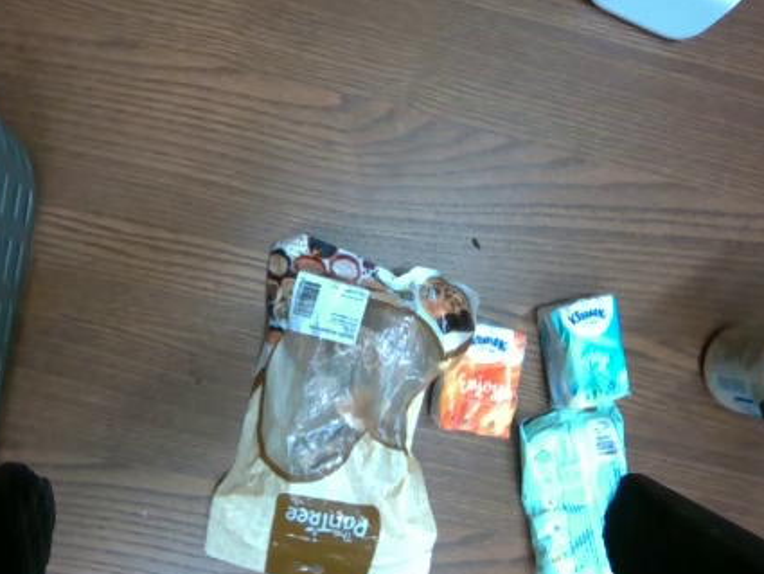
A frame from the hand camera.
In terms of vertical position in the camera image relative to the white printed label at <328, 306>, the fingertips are further down.
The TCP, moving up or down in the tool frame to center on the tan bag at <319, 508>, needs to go 9 inches down.
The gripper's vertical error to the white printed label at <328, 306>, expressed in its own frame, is 4 inches down.
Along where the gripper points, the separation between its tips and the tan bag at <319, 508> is 8 inches.
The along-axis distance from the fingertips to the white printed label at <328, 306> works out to 10 inches.
